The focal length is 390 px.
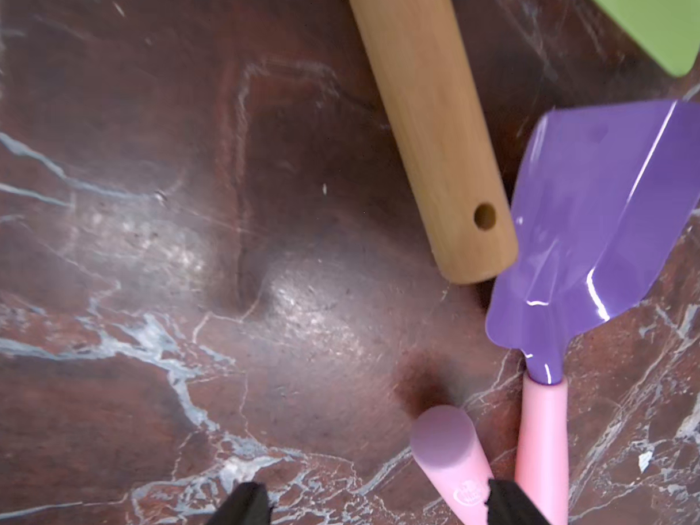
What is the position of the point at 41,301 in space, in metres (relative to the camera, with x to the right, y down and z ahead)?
(-0.090, 0.011, 0.120)

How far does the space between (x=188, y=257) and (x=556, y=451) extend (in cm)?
16.1

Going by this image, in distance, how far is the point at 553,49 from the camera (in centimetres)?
11.8

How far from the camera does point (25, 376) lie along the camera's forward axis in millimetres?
128

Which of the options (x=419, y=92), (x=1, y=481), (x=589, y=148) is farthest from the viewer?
(x=1, y=481)

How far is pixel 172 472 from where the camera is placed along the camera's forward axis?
0.152 m

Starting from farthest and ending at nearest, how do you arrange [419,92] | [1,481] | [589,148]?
[1,481] → [589,148] → [419,92]

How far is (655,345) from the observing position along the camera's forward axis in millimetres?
176

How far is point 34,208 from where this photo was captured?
11.1 centimetres

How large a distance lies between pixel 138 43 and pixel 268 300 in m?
0.074

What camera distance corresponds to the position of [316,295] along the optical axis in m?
0.135

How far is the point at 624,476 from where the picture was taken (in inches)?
8.35

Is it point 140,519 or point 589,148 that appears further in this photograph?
point 140,519

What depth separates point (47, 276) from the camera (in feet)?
0.387

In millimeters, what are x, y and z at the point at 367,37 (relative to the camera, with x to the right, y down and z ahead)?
(5, -50, 95)

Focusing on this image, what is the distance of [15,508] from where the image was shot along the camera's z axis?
0.145 metres

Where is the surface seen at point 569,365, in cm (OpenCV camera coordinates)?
(10.1, 4.5, 17.0)

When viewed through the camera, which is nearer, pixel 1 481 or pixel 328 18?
pixel 328 18

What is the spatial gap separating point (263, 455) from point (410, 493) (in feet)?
0.251

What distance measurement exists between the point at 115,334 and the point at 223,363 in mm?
34

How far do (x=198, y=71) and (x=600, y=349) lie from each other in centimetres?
18.8
